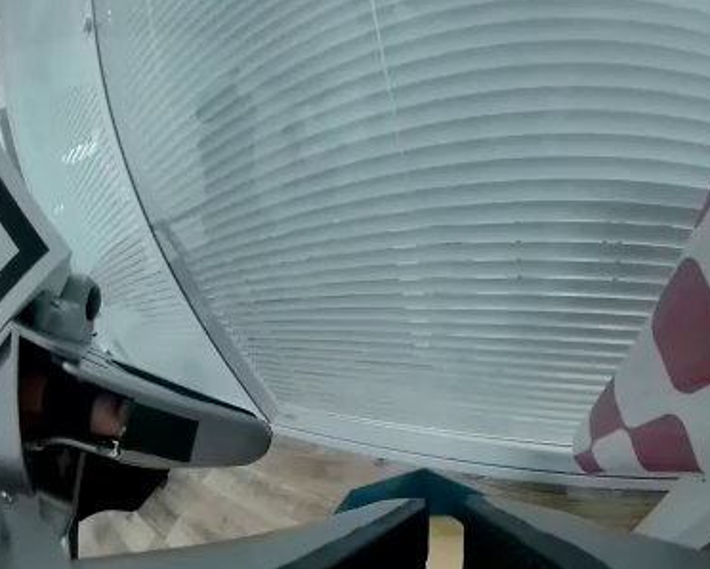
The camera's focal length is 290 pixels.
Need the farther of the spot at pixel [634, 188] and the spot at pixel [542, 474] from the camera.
spot at pixel [542, 474]
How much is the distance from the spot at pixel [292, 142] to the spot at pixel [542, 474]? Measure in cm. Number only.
69.8
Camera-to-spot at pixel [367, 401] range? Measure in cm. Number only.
60.9
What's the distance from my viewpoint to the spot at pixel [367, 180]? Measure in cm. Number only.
36.5
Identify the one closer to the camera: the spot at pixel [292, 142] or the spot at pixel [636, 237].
spot at pixel [636, 237]
